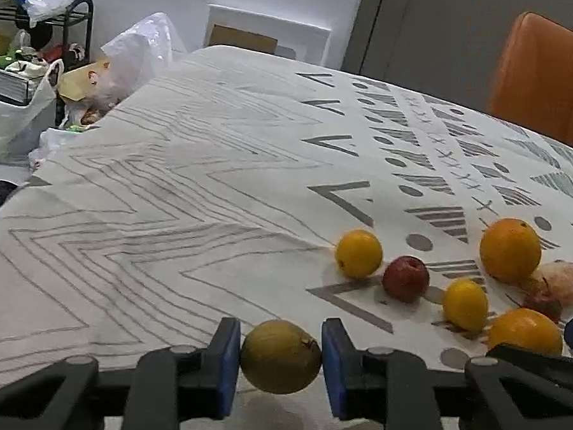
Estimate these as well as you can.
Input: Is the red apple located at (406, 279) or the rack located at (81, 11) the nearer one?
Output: The red apple
